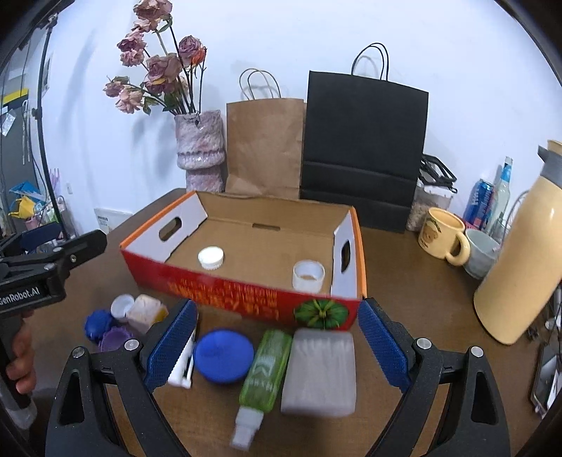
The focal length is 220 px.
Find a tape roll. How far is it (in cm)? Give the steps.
Position in the image: (309, 273)
Endpoints: (292, 274), (324, 278)
Apparent size = sqrt((324 - 292)^2 + (278 - 274)^2) = 32 px
Actual size: about 4.5 cm
Depth = focal length * actual size / apparent size = 220 * 4.5 / 32 = 30.9 cm
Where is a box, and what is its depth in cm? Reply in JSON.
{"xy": [264, 235], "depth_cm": 41.4}
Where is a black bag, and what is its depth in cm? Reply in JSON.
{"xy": [365, 126], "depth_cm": 35.8}
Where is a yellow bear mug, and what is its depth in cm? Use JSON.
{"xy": [442, 233], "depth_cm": 33.7}
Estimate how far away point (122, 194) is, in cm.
78.4
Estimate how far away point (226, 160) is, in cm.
57.1
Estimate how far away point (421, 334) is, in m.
0.221
